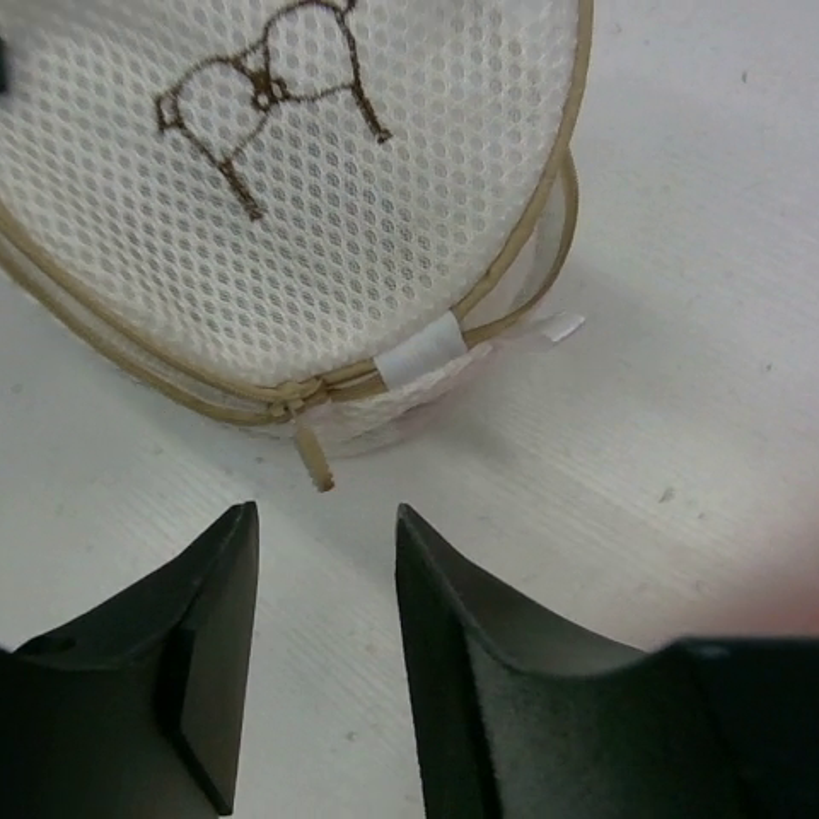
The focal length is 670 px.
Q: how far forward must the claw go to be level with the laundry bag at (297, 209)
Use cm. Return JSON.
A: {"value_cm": 6.3}
